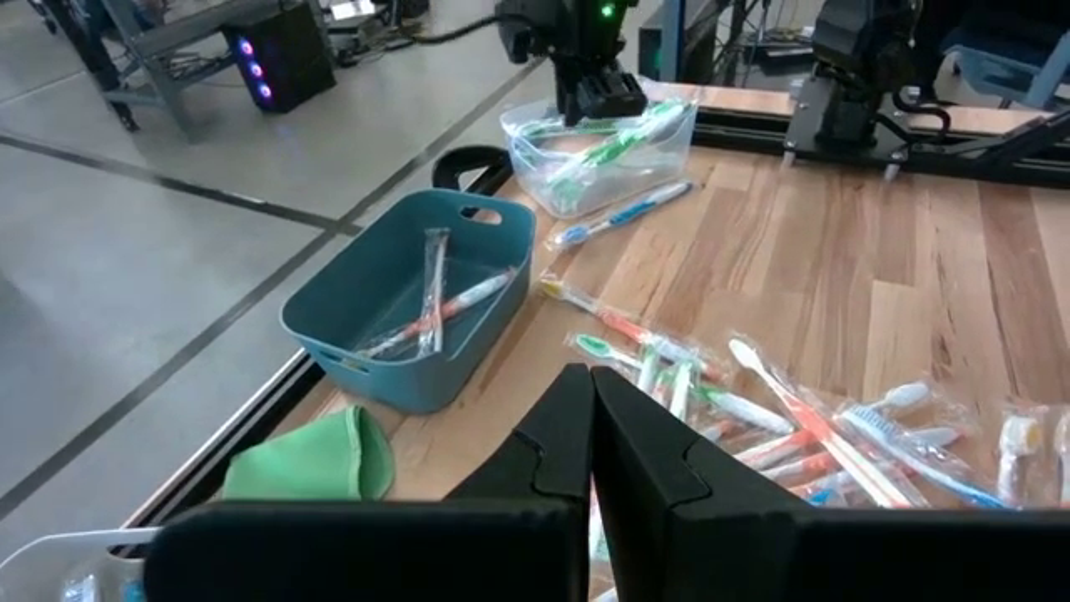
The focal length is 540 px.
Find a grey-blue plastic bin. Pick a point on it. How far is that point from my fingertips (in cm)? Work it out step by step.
Where the fingertips would meet: pixel (588, 400), depth ≈ 11.0 cm
Grey-blue plastic bin: pixel (358, 300), depth ≈ 47.9 cm
Forward = object depth − fingertip depth = 47.9 − 11.0 = 36.9 cm
Right of the fingertips ≈ -16.9 cm
Down from the fingertips ≈ -2.4 cm
Total distance = √(forward² + right² + down²) = √(36.9² + (-16.9)² + (-2.4)²) = 40.7 cm
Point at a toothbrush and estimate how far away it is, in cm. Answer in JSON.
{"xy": [875, 482], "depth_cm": 32.5}
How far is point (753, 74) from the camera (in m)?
2.494
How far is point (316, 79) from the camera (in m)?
3.337
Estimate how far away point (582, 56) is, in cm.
46.7
